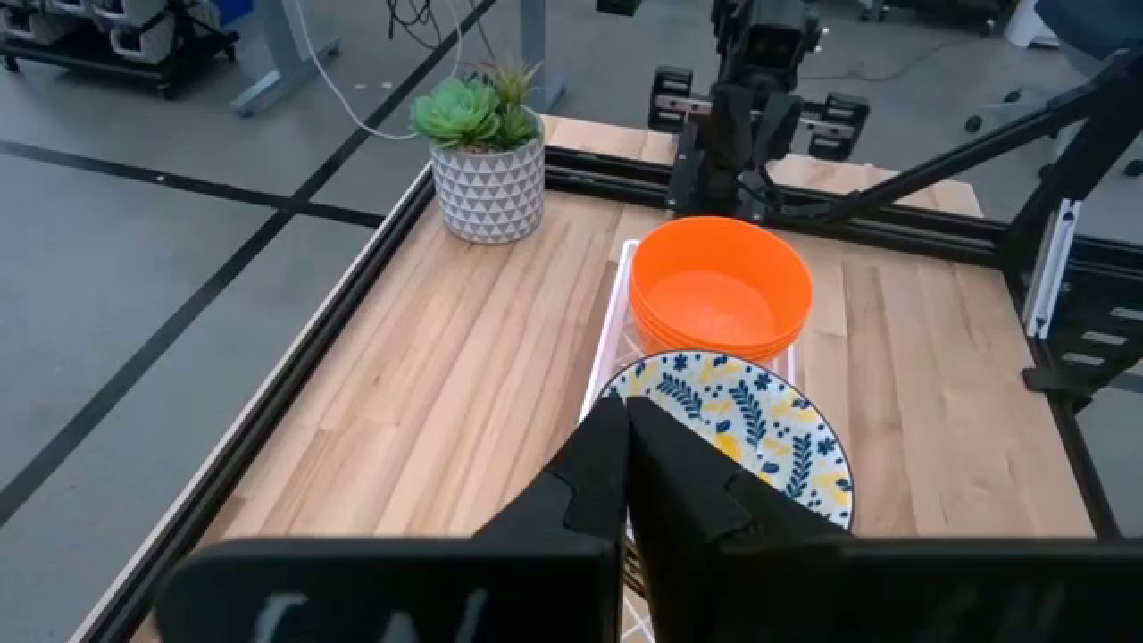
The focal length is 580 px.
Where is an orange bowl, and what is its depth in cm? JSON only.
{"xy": [720, 293], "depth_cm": 42.0}
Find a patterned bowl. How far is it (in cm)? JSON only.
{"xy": [720, 393], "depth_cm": 29.9}
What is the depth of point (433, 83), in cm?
284.4
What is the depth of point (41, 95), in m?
2.65
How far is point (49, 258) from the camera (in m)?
1.95
